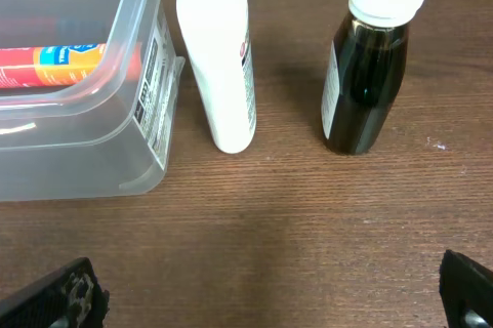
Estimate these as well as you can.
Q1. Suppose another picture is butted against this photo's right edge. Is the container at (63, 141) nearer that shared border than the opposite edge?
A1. No

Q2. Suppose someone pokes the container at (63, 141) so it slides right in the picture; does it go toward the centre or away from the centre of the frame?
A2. Toward the centre

